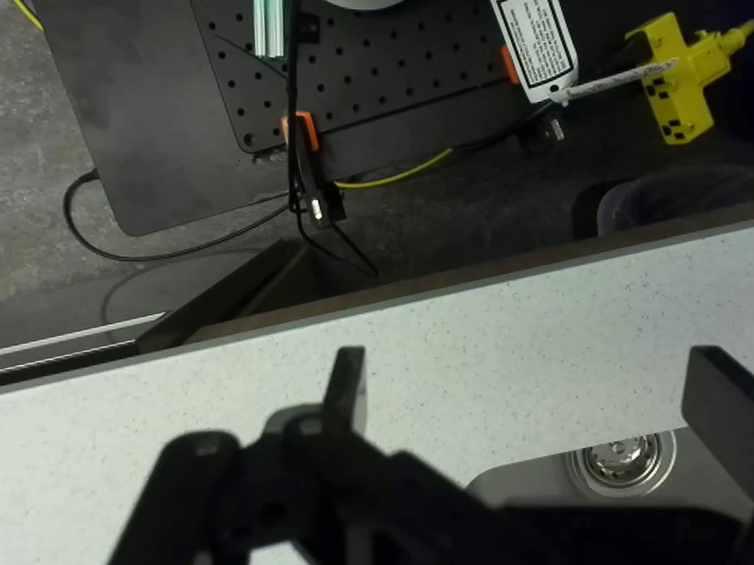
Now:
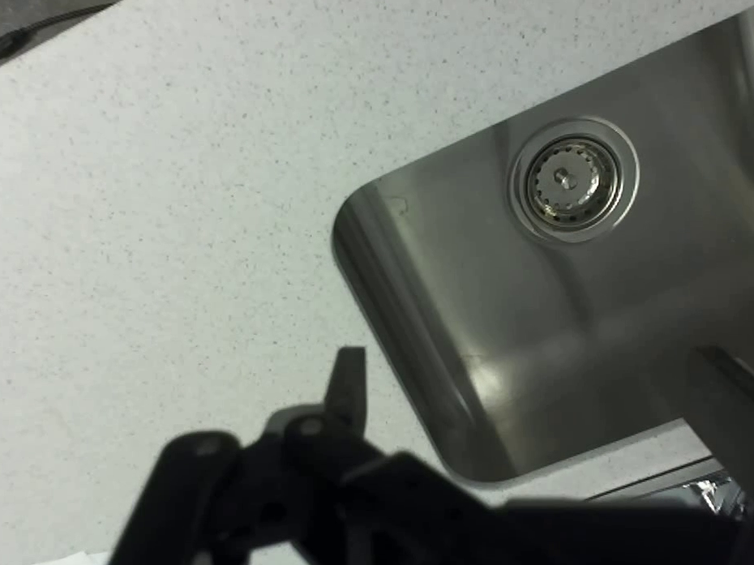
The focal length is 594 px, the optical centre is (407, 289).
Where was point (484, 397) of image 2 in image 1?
out of view
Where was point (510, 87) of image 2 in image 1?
[619, 421]
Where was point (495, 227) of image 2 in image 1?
[555, 473]
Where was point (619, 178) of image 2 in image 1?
[658, 454]
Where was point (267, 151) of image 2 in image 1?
[432, 431]
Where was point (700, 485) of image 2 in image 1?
out of view
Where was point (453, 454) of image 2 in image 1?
out of view
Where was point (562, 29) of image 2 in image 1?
[663, 392]
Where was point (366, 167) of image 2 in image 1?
[502, 455]
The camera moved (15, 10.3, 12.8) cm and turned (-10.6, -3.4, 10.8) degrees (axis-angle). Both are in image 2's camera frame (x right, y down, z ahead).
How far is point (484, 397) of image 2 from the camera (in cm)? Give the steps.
Match in image 1: out of view, so can't triangulate
Depth ≈ 59.6 cm
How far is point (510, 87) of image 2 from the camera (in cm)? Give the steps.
Match in image 1: (619, 421)
Lens distortion: small
Corrected for the turn = (619, 421) rotated by (10.6, 3.4, -10.8) degrees = (666, 266)
Parallax in y = 266 − 87 = 179 px
Pixels from centre = 266 − 289 = -23 px
Depth = (focal length × move down − pixels from centre × move ahead) ÷ parallax = (594 × 10.3 − (-23) × 12.8) ÷ 179 = (6118.2 − (-294.4)) ÷ 179 = 6412.6 ÷ 179 = 35.8 cm
